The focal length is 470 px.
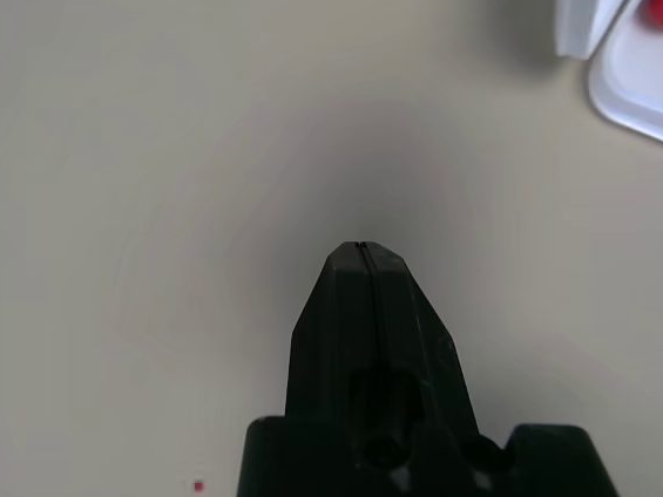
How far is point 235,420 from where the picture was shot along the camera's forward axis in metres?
0.17

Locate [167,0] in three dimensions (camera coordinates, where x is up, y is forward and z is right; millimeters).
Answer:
(107, 197, -71)

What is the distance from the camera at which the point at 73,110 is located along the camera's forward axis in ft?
0.68

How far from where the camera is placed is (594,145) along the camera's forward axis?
149mm

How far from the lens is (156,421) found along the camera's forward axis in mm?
182

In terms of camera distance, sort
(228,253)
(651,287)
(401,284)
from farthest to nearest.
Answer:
1. (228,253)
2. (651,287)
3. (401,284)

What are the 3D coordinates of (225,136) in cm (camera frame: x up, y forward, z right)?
(4.5, 18.5, -4.2)

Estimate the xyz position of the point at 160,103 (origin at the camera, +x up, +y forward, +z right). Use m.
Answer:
(0.061, 0.194, -0.072)

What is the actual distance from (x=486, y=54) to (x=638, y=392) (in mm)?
119

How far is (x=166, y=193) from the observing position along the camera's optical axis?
7.48 inches

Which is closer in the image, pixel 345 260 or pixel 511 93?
pixel 345 260

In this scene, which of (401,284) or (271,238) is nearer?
(401,284)

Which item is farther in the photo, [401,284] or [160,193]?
[160,193]

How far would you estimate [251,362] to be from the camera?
0.17 m

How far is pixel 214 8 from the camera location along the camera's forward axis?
19.0cm

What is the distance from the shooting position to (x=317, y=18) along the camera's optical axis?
17.8 centimetres

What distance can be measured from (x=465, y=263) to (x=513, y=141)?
0.145 ft

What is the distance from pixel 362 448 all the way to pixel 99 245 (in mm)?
172

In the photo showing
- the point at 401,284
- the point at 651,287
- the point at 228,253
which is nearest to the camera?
the point at 401,284

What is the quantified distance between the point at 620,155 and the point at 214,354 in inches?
6.17

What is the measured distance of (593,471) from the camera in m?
0.06

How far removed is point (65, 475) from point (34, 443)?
20 mm

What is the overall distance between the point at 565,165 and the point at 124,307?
0.17 meters
